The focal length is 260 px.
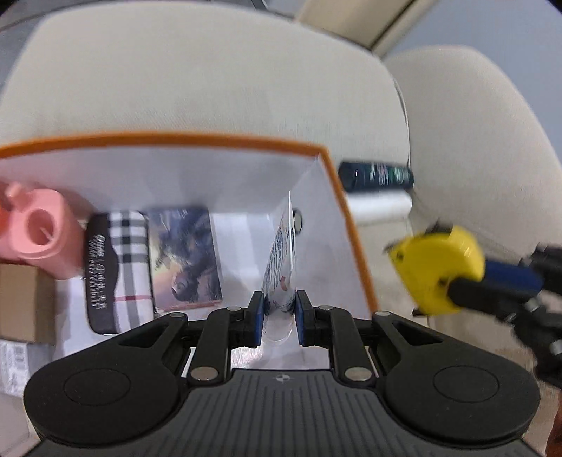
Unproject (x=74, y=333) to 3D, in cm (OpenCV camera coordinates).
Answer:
(-16.3, 7.9, 14.7)

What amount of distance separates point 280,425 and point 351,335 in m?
0.041

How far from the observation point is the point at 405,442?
3.7 centimetres

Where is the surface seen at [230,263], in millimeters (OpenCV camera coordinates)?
(-44, 26, 221)

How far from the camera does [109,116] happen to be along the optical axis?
180 millimetres

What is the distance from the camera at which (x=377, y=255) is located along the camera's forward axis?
334mm

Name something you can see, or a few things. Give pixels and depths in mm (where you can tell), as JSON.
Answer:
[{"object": "picture card", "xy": [186, 257], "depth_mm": 188}, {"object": "plaid case", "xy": [119, 271], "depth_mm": 164}, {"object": "white printed tube", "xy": [281, 259]}, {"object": "pink bottle", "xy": [38, 232]}, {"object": "orange box", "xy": [347, 225], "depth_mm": 161}, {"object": "brown carton", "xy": [24, 305]}]

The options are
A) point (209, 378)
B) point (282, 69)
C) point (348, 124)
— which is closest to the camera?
point (209, 378)

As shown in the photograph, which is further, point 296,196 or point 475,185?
point 475,185

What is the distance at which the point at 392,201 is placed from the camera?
0.357 meters

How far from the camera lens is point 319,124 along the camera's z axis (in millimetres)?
297

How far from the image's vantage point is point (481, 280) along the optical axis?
94mm

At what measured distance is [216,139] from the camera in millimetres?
146

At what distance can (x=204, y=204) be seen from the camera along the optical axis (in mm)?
210

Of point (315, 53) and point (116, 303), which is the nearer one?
point (116, 303)

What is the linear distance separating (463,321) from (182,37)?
1.680ft

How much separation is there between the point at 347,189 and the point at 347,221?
0.166 meters

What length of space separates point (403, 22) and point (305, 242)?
2055mm
